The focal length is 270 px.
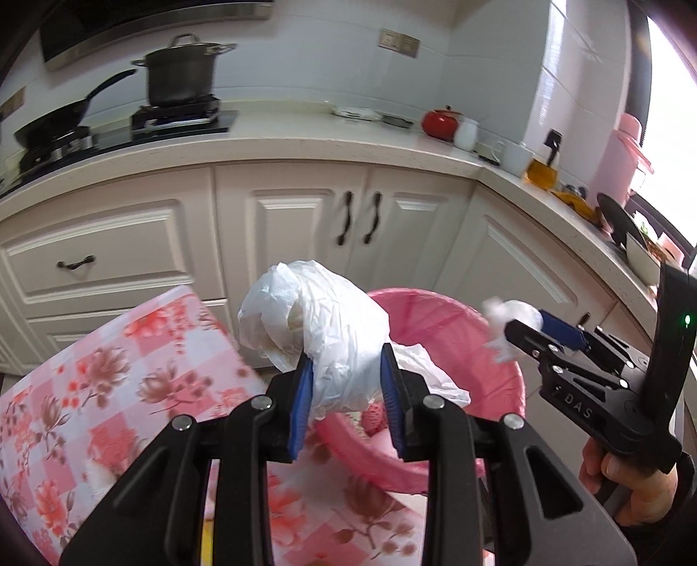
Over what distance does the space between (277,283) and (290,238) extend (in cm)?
45.7

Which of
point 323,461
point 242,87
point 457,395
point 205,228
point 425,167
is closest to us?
point 457,395

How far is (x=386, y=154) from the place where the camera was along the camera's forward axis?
45.8cm

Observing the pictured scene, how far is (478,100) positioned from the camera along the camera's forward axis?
730 mm

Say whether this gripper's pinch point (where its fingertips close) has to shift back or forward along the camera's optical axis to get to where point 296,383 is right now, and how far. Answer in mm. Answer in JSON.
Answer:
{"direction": "back", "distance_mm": 41}

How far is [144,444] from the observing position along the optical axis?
186mm

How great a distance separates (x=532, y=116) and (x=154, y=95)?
3.453ft

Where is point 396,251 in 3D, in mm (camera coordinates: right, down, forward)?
(126, -91, 681)

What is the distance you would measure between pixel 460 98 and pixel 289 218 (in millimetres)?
880

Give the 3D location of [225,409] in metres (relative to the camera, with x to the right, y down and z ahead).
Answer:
(-0.131, 0.134, 0.248)

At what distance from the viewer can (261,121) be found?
0.53 m

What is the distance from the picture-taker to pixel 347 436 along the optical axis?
0.636 feet

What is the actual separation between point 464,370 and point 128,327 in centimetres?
49.5

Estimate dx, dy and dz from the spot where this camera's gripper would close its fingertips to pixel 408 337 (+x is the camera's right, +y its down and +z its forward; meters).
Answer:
(0.091, 0.041, 0.259)

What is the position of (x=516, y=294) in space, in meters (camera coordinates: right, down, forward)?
(0.388, 0.018, 0.529)

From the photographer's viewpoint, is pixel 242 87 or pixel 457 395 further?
pixel 242 87

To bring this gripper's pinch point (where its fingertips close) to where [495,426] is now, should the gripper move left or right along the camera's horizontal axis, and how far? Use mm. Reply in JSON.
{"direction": "right", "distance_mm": 46}

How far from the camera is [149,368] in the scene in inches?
10.07

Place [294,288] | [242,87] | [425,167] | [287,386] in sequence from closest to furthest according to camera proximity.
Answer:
[287,386]
[294,288]
[425,167]
[242,87]

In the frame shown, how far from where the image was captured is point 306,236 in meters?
0.56

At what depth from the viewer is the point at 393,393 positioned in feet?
0.29

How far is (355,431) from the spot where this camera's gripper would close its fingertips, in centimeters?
10.3

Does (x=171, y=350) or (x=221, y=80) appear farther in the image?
(x=221, y=80)

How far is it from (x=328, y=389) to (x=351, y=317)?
3.3 cm

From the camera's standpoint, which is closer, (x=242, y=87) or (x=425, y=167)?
(x=425, y=167)

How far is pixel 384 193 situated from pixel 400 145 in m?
0.11

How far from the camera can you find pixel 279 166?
43.6 cm
